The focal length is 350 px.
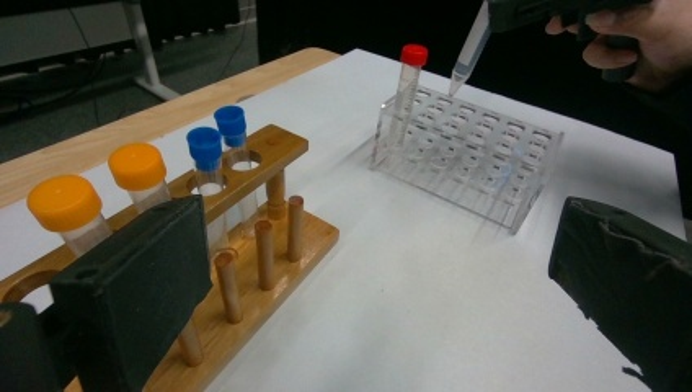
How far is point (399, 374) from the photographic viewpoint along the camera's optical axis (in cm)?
21.7

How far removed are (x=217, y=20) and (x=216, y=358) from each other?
2.55m

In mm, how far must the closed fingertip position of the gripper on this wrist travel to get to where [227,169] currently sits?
133

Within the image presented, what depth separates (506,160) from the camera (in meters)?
0.29

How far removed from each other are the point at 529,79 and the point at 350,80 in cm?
61.5

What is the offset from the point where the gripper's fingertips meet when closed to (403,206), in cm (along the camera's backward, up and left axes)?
(-22.2, -0.4, -4.5)

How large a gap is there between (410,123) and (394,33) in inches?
38.47

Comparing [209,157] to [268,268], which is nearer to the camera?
[209,157]

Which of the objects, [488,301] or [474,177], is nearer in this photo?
[488,301]

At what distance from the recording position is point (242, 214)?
0.25 metres

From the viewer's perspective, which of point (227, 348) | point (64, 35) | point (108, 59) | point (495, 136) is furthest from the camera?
point (108, 59)

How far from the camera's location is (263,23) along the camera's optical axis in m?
1.43

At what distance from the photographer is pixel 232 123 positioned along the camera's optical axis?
19.1cm

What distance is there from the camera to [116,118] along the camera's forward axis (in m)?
1.47

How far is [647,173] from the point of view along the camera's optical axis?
0.42 meters

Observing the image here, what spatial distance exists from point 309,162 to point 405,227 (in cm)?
12.5

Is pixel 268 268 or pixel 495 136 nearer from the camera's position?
pixel 268 268

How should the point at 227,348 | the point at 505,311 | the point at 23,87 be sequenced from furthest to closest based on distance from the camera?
the point at 23,87 > the point at 505,311 > the point at 227,348

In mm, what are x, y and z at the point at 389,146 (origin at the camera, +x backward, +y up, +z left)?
(-350, 49, -44)

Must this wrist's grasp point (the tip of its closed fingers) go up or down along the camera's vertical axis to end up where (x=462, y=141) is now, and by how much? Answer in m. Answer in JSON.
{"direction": "up", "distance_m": 0.054}

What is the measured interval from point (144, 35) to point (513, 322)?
1.76 metres

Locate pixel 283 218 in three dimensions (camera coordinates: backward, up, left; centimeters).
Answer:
(-28.6, -1.8, 4.9)

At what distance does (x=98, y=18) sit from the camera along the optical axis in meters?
1.41

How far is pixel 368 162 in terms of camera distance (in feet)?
1.25

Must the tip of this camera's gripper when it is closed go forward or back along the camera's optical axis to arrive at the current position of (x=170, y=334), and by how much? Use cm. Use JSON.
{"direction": "back", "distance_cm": 4.1}

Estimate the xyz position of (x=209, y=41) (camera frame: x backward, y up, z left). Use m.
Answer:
(-2.228, 0.976, 0.853)

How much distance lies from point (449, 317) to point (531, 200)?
4.87 inches
